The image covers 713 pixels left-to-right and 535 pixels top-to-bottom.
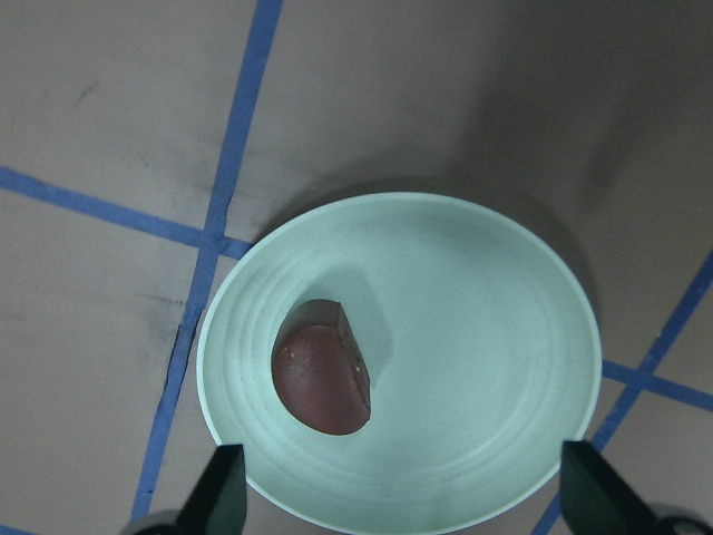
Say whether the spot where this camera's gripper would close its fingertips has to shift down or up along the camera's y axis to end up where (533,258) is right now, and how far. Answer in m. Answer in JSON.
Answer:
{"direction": "up", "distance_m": 0.062}

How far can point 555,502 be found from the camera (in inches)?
12.38

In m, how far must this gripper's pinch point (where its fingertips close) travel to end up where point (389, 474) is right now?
0.150

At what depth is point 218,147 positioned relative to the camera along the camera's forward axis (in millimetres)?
240

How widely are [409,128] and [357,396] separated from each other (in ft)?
0.414

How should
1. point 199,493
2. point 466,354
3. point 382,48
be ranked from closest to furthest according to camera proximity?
1. point 199,493
2. point 382,48
3. point 466,354

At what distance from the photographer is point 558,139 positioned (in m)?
0.237

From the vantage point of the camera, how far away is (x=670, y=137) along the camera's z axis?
236mm

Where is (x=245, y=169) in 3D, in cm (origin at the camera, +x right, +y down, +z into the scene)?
(-5.5, -4.6, 24.3)

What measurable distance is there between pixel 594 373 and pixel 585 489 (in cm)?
13.5

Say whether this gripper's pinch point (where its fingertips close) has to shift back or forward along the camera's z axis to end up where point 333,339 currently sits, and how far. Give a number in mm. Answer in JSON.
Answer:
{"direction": "forward", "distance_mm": 72}

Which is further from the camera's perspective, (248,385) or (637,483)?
(637,483)

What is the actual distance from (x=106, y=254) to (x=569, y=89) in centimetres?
23.5

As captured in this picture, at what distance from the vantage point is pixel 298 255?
0.819ft

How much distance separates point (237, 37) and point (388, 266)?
124 millimetres

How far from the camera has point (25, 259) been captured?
10.27 inches

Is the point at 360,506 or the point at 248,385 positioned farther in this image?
the point at 360,506

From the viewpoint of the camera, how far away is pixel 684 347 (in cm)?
27.5

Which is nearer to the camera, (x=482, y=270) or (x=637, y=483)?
(x=482, y=270)

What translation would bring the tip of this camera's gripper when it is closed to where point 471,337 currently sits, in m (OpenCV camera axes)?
(0.046, -0.022, 0.108)

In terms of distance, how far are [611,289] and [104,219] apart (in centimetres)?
25.7

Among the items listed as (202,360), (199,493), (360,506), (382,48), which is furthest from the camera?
(360,506)

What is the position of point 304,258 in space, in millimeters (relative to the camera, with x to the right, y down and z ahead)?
(-28, -4, 252)

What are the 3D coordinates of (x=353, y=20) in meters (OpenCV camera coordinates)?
(-0.003, -0.105, 0.220)

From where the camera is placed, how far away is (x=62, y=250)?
0.259 meters

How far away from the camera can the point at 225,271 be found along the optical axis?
0.261 m

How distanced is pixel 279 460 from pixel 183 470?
66 mm
